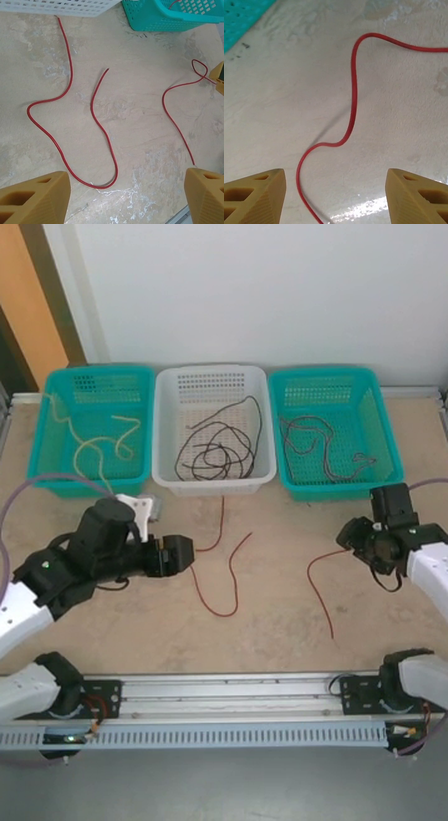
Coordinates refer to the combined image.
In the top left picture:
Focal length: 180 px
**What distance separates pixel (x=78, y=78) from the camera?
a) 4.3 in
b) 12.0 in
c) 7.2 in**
b)

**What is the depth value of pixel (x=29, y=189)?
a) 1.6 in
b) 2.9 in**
b)

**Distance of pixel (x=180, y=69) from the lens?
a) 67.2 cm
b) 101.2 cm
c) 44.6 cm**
c)

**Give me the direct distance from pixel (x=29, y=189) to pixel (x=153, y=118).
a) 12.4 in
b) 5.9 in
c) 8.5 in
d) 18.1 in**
a)

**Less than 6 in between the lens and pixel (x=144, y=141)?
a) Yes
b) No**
b)

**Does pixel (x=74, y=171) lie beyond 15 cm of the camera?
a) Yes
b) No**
a)

